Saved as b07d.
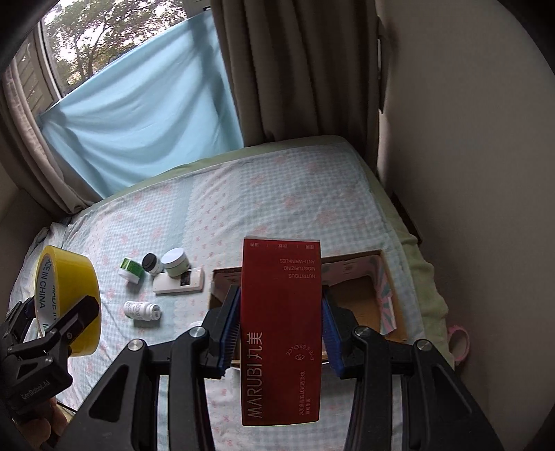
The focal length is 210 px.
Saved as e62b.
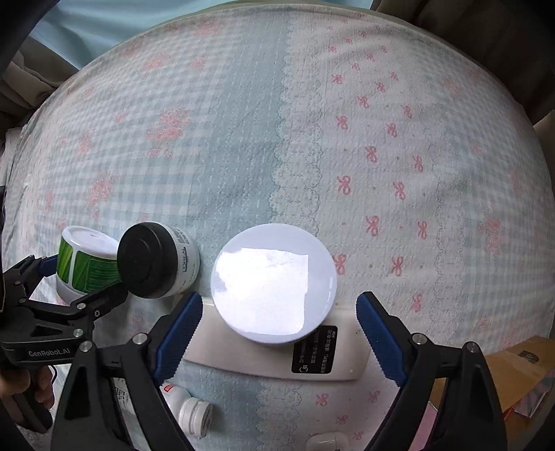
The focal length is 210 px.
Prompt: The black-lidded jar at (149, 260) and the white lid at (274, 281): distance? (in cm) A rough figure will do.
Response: My estimate is 8 cm.

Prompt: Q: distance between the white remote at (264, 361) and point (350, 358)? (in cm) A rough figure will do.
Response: ~6 cm

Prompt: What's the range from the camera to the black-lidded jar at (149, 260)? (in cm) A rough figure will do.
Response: I'd say 12 cm.

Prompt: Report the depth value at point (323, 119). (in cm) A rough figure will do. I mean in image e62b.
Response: About 16 cm.

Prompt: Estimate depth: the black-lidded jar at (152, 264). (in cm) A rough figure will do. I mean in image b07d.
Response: The black-lidded jar at (152, 264) sits about 49 cm away.

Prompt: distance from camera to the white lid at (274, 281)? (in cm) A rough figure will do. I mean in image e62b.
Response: I'd say 11 cm.

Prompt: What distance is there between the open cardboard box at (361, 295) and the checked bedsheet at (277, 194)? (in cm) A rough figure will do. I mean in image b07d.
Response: Somewhere around 36 cm.

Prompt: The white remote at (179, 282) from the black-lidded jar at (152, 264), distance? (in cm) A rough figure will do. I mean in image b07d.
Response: Roughly 10 cm in a straight line.

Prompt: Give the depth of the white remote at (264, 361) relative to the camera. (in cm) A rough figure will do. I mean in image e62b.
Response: About 13 cm from the camera.

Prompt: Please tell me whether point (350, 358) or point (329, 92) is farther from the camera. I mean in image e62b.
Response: Point (329, 92) is farther.

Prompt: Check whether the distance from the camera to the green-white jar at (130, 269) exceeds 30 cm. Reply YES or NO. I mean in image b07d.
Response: YES.

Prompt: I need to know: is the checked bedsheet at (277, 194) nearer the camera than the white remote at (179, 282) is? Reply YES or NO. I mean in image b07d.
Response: NO.

